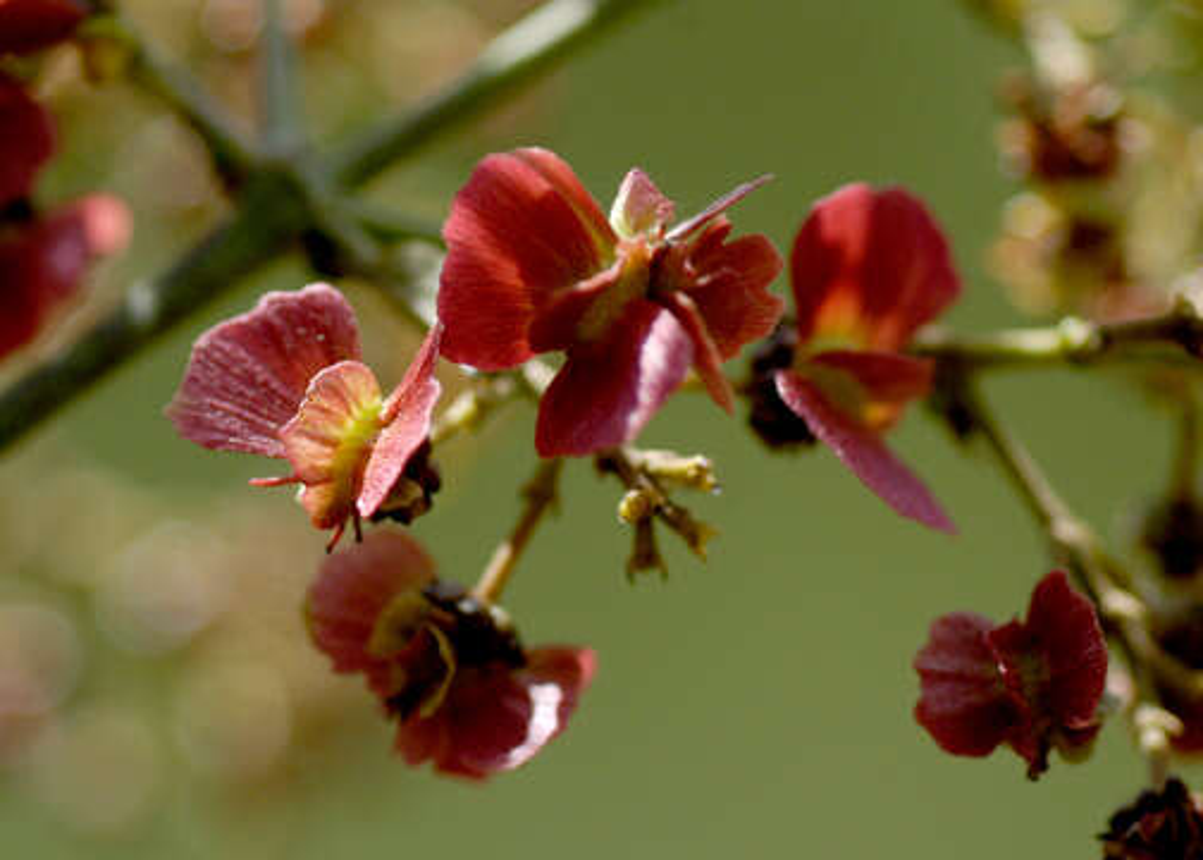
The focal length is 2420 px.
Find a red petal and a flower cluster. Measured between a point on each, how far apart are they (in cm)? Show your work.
Red petal: at (514, 254), depth ≈ 13.8 cm
Flower cluster: at (442, 660), depth ≈ 14.4 cm
Difference across the image ≈ 2.4 cm
Depth difference = 14.4 - 13.8 = 0.6 cm
Distance = √(difference across the image² + depth difference²) = √(2.4² + 0.6²) = 2.5 cm
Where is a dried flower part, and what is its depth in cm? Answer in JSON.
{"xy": [865, 333], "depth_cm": 15.9}
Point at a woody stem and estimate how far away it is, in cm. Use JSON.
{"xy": [521, 531], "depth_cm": 14.7}
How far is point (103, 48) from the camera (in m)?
0.166
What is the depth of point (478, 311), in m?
0.137
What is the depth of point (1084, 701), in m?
0.137
